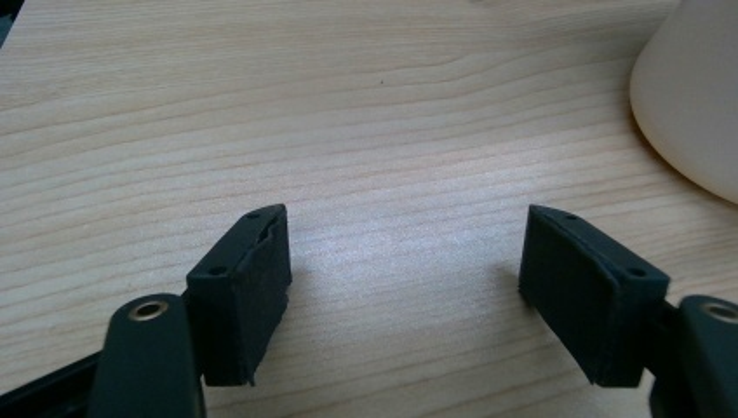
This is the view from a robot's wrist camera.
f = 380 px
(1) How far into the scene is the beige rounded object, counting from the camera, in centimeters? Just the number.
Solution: 11.3
